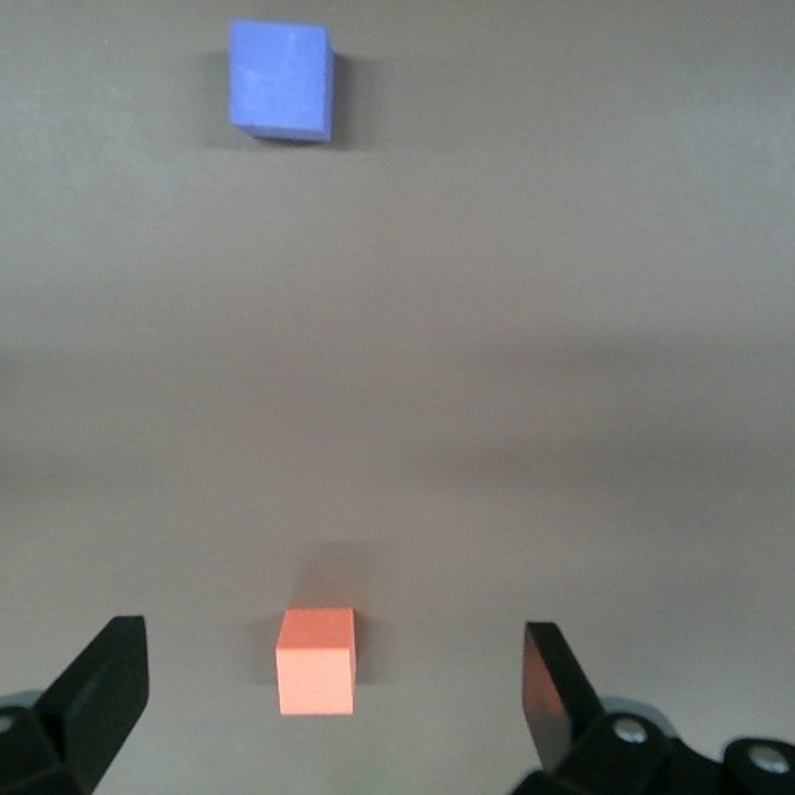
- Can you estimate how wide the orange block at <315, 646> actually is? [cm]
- About 6.3 cm.
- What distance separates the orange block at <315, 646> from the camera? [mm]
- It's about 523 mm away.
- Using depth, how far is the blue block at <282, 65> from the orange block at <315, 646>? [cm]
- Roughly 43.0 cm.
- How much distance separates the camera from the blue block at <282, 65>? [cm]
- Close to 39.9 cm.
